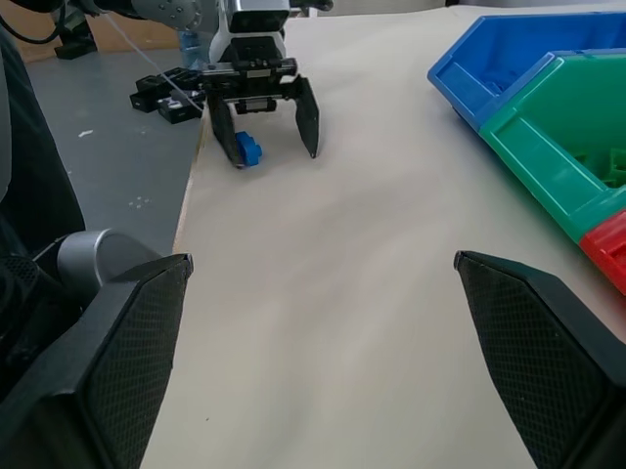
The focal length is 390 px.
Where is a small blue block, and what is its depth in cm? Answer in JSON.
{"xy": [248, 149], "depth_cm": 29.4}
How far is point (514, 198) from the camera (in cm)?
25.7
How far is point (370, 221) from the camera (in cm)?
24.8
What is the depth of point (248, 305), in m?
0.200
